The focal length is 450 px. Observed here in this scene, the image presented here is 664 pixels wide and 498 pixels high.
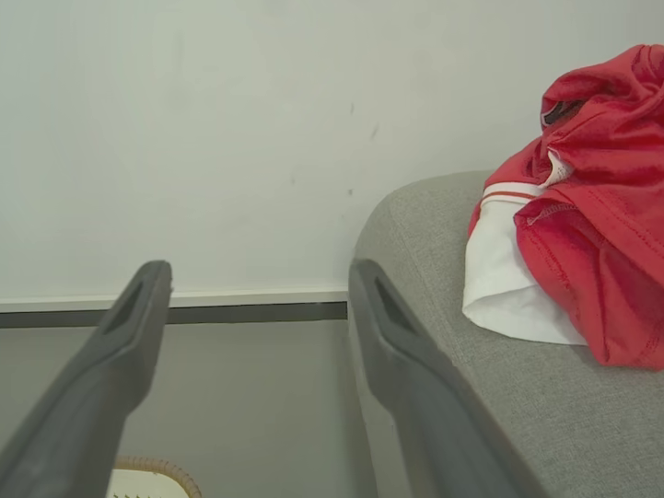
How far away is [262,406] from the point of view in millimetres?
653

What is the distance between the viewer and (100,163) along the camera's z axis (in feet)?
2.101

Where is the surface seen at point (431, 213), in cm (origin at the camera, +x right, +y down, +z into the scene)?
(9.7, -3.5, 46.2)

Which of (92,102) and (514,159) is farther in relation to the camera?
(92,102)

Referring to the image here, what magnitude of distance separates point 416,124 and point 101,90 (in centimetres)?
44.0

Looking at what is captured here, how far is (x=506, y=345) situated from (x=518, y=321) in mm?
17

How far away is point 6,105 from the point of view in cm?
59.0

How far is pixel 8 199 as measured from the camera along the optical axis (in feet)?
2.154

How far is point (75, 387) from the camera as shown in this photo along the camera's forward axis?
70 mm

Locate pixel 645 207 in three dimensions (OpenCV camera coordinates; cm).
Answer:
(17.8, -2.3, 27.6)

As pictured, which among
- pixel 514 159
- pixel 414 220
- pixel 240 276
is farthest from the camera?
pixel 240 276

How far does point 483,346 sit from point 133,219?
0.572 meters

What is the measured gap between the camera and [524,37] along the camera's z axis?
601 mm

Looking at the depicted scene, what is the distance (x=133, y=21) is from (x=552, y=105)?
50.0 cm

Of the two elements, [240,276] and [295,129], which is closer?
[295,129]

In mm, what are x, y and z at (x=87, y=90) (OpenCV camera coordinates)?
(-339, -221, 591)

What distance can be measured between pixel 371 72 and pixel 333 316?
0.398 meters

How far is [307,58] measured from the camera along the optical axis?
595 mm

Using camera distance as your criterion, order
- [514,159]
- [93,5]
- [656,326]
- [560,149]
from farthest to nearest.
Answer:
[93,5]
[514,159]
[560,149]
[656,326]

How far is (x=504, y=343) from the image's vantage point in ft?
1.007

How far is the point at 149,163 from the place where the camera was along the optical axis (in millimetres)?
646

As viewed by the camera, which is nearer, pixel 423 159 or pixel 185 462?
pixel 185 462

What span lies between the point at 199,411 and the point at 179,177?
0.354m
